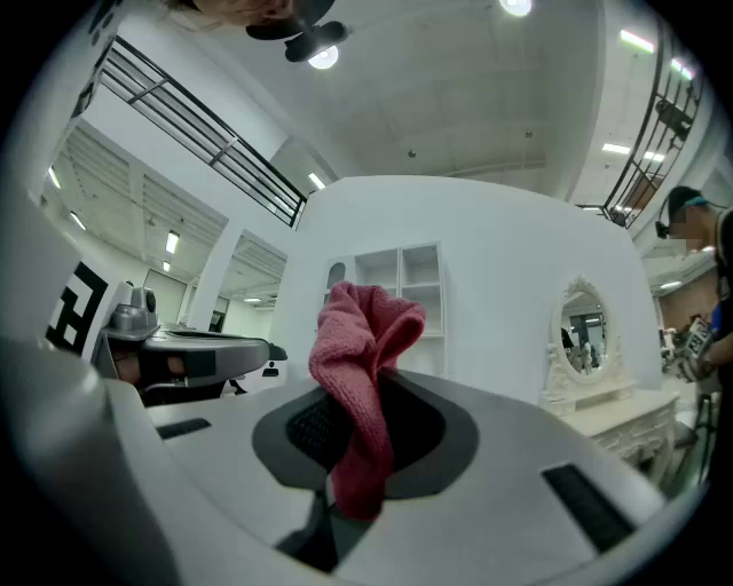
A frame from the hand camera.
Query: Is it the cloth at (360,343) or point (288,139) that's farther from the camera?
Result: I think point (288,139).
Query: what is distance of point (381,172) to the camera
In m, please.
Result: Roughly 4.448 m.
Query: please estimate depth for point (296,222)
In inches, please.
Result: Around 109.8 in.
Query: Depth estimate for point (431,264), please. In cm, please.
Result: Its depth is about 134.2 cm.
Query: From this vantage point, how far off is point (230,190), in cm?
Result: Looks like 165.6 cm.
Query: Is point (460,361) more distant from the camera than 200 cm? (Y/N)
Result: N.
